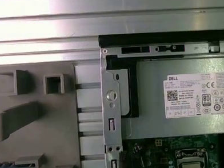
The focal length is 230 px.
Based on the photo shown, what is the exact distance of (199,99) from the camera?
223mm

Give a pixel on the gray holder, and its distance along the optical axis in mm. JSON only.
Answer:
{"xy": [8, 132], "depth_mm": 254}

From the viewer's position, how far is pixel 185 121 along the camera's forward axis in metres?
0.22

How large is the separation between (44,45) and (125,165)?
250 millimetres

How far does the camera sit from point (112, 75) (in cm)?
20.9

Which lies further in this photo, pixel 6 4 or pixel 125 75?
pixel 6 4

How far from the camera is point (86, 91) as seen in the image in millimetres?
381

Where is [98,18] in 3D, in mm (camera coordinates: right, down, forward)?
(-22, -112, 378)

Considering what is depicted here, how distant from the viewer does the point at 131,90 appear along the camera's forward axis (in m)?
0.21

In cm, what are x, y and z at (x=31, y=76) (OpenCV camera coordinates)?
(-13.3, -1.2, 37.6)

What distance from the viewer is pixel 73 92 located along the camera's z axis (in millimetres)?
376

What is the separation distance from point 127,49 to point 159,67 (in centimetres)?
3.6

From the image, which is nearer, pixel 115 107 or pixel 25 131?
pixel 115 107

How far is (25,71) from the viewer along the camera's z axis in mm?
367

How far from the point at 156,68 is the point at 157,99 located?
3.0 cm

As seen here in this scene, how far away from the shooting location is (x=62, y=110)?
376 mm

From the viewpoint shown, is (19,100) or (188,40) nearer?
(188,40)

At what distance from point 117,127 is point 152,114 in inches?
1.51
